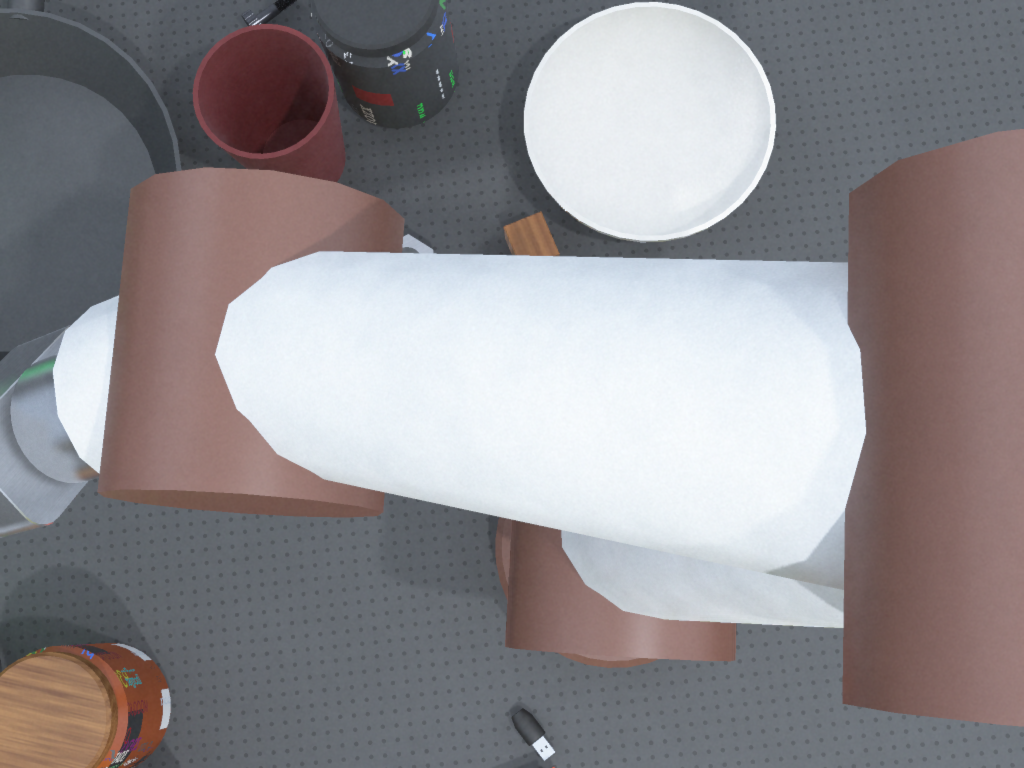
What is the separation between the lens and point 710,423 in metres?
0.312

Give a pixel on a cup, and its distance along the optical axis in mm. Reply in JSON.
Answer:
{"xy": [271, 102], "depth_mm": 829}

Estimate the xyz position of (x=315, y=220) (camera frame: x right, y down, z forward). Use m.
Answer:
(-0.070, -0.058, 0.470)

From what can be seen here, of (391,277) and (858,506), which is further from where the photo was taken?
(391,277)

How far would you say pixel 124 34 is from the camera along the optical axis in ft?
2.878

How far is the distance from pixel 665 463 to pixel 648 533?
1.19 inches

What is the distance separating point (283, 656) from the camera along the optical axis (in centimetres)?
80.2

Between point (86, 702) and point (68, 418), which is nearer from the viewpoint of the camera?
point (68, 418)

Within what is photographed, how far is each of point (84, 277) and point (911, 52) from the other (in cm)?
54.9

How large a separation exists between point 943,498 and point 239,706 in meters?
0.618

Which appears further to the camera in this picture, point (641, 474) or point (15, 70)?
point (15, 70)

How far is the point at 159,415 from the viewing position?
1.496ft

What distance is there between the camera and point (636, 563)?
1.601ft

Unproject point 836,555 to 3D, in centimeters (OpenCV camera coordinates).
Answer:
(7.4, 3.9, 30.2)

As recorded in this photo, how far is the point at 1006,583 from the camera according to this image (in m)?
0.246

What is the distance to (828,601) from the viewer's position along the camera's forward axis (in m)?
0.361

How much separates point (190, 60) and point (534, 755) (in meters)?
0.496

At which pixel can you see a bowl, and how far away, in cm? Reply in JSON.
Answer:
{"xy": [649, 121], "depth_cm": 84.8}

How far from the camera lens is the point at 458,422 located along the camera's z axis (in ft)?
1.227
